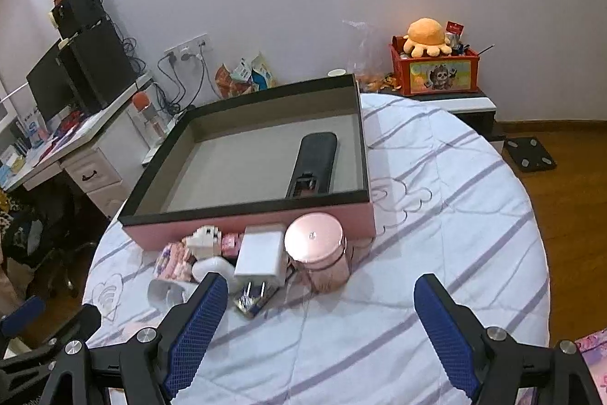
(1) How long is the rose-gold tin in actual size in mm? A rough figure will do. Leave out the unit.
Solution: 61
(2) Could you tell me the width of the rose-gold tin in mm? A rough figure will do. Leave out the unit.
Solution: 39
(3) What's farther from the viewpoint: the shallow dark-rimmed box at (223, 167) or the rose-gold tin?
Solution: shallow dark-rimmed box
